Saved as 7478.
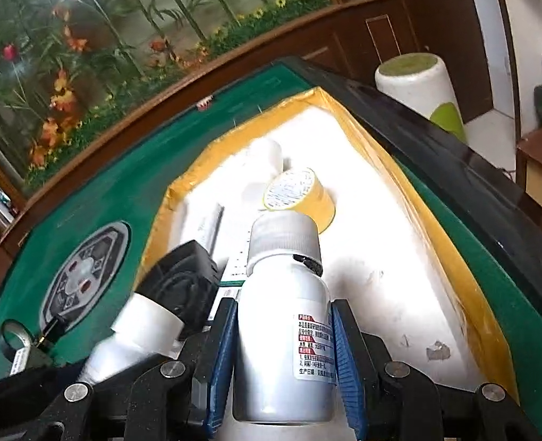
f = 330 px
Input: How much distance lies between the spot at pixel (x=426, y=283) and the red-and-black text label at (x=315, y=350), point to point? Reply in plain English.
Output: The vector from the spot at pixel (x=426, y=283) to the red-and-black text label at (x=315, y=350) has a length of 7.7 cm.
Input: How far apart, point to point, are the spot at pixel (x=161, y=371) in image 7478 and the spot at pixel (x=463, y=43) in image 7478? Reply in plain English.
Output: The actual distance between the spot at pixel (x=161, y=371) in image 7478 and the spot at pixel (x=463, y=43) in image 7478 is close to 161.5 cm.
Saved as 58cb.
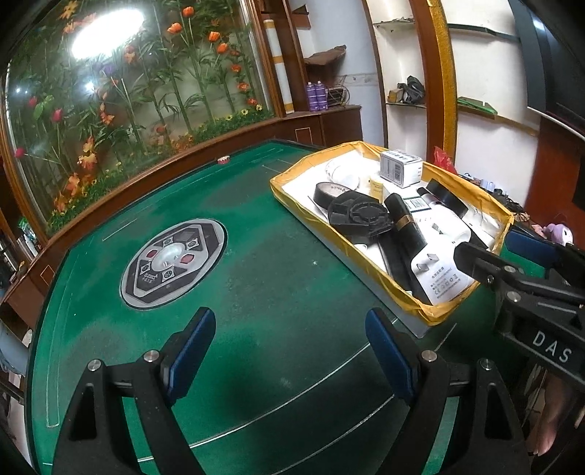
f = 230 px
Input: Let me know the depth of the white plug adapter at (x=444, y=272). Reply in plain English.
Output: The distance from the camera to the white plug adapter at (x=444, y=272) is 14.6 cm.
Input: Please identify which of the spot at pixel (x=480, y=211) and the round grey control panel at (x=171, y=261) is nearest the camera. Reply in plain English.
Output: In the depth comparison of the spot at pixel (x=480, y=211) and the round grey control panel at (x=171, y=261), the closer one is the spot at pixel (x=480, y=211).
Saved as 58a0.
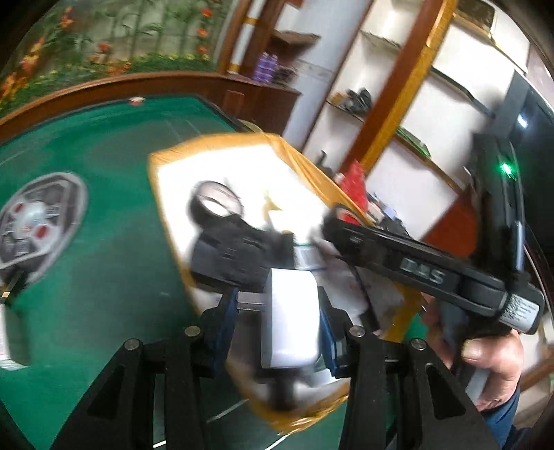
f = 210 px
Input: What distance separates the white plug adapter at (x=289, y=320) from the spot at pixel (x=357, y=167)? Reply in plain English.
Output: The Euclidean distance from the white plug adapter at (x=289, y=320) to the spot at pixel (x=357, y=167) measures 96.2 cm.
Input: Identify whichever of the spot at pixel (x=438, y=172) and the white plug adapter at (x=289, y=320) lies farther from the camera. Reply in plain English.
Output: Between the spot at pixel (x=438, y=172) and the white plug adapter at (x=289, y=320), the greater distance from the camera belongs to the spot at pixel (x=438, y=172).
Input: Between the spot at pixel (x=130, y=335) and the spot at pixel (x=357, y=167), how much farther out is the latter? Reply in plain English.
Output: Along the optical axis, the spot at pixel (x=357, y=167) lies beyond the spot at pixel (x=130, y=335) by 78.3 cm.
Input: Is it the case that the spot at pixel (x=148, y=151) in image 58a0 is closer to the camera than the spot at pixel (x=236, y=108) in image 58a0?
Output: yes
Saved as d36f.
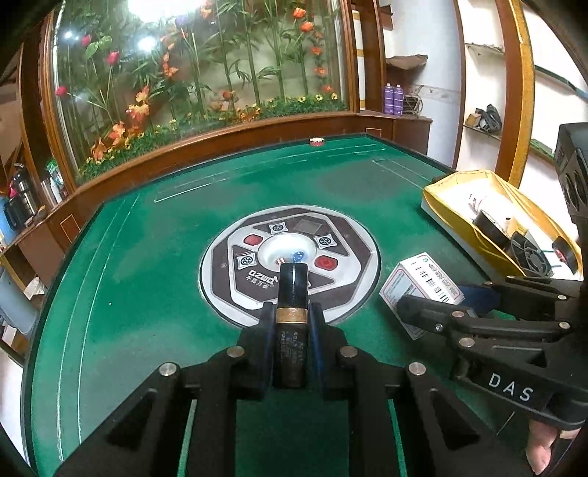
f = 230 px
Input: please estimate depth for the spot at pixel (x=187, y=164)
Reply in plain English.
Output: Relative to the camera, the spot at pixel (x=187, y=164) sits at a depth of 103.6 cm.
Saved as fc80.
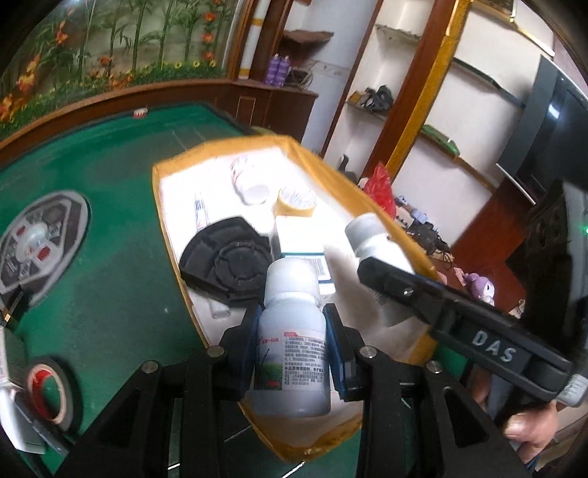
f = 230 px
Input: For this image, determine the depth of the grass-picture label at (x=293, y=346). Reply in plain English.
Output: The grass-picture label at (x=293, y=346) has a depth from the camera of 8.6 cm.
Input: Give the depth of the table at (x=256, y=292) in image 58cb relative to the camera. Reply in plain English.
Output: The z-distance from the camera to the table at (x=256, y=292) in image 58cb is 22.5 cm.
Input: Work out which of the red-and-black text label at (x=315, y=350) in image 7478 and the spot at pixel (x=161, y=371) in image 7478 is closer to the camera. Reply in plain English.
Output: Depth-wise, of the red-and-black text label at (x=315, y=350) in image 7478 and the spot at pixel (x=161, y=371) in image 7478, the nearer is the spot at pixel (x=161, y=371) in image 7478.
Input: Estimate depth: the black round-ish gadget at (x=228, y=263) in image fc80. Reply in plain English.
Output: As far as I can tell, the black round-ish gadget at (x=228, y=263) in image fc80 is 14.5 cm from the camera.
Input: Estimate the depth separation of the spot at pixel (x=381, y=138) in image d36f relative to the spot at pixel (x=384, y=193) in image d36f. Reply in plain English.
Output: Along the optical axis, the spot at pixel (x=381, y=138) in image d36f is offset behind the spot at pixel (x=384, y=193) in image d36f by 23.7 cm.
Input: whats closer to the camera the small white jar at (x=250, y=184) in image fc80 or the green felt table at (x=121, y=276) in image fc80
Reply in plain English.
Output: In the depth comparison of the small white jar at (x=250, y=184) in image fc80 and the green felt table at (x=121, y=276) in image fc80, the closer one is the green felt table.
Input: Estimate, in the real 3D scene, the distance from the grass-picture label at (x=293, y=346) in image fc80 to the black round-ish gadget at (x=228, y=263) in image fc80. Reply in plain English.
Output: The estimated distance from the black round-ish gadget at (x=228, y=263) in image fc80 to the grass-picture label at (x=293, y=346) in image fc80 is 7.8 cm.
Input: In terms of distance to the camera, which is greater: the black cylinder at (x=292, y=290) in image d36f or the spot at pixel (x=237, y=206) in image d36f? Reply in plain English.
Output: Measured from the camera, the farther of the black cylinder at (x=292, y=290) in image d36f and the spot at pixel (x=237, y=206) in image d36f is the spot at pixel (x=237, y=206) in image d36f.
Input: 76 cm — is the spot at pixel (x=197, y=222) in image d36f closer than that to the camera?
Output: yes
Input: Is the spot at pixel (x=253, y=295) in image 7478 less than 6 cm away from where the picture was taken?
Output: no
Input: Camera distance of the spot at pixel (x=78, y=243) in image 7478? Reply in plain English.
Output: In camera coordinates, the spot at pixel (x=78, y=243) in image 7478 has a depth of 46.8 cm.
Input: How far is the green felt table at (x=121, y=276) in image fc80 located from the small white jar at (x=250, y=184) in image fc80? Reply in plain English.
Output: Going straight from the green felt table at (x=121, y=276) in image fc80 to the small white jar at (x=250, y=184) in image fc80 covers 15.8 cm.
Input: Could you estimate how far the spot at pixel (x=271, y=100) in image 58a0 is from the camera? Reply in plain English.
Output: From where the picture was taken, the spot at pixel (x=271, y=100) in image 58a0 is about 126.3 cm away.
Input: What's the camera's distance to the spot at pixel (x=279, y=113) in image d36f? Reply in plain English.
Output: The spot at pixel (x=279, y=113) in image d36f sits 112.1 cm from the camera.
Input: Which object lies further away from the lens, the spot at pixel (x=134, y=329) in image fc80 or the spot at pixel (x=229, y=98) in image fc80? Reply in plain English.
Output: Between the spot at pixel (x=134, y=329) in image fc80 and the spot at pixel (x=229, y=98) in image fc80, the object deeper in the scene is the spot at pixel (x=229, y=98) in image fc80.
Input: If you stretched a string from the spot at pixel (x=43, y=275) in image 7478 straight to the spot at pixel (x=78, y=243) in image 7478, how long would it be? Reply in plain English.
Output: Between the spot at pixel (x=43, y=275) in image 7478 and the spot at pixel (x=78, y=243) in image 7478, the distance is 10.0 cm.
